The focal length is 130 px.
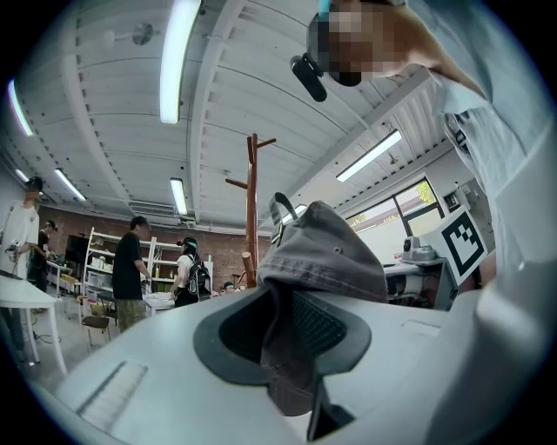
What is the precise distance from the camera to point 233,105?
46.84 inches

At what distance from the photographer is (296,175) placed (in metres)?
2.427

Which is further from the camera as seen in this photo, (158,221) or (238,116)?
(158,221)

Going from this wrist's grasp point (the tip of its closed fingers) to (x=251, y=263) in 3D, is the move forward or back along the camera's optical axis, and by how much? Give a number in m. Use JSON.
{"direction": "forward", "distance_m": 0.144}

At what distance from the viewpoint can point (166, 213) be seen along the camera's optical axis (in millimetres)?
2746

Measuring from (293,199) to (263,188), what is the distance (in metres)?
0.793

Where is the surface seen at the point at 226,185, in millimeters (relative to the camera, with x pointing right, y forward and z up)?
(-1052, 2488, 742)

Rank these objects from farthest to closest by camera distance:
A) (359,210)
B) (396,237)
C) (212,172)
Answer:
1. (359,210)
2. (396,237)
3. (212,172)

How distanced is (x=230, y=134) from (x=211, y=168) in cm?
75.1

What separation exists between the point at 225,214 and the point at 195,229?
1.022m

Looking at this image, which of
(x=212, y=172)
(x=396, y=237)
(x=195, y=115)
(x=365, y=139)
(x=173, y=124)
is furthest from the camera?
(x=396, y=237)

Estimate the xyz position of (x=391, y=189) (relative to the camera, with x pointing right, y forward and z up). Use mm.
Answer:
(2690, 2558, 783)

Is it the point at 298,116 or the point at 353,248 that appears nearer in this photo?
the point at 353,248

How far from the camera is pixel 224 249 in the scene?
375.0 centimetres

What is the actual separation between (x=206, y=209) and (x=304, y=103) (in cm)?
315.4

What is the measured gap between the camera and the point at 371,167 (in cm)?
227.2

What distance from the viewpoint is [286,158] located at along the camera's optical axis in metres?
2.035

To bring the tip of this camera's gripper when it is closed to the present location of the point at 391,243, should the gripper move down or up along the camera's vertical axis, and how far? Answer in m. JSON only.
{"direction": "down", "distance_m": 0.483}

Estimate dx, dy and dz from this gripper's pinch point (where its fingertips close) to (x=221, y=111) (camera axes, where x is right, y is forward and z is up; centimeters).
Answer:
(-69.9, 111.7, 138.5)

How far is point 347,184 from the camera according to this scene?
9.149ft

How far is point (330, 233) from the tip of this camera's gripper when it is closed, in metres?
0.058

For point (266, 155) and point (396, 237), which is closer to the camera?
point (266, 155)

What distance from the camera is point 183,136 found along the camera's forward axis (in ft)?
4.548

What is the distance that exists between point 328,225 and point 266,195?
2.906 meters

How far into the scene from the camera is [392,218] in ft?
9.035

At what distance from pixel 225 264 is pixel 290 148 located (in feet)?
11.270

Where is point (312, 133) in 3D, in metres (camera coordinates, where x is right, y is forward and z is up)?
(0.464, 1.627, 1.263)
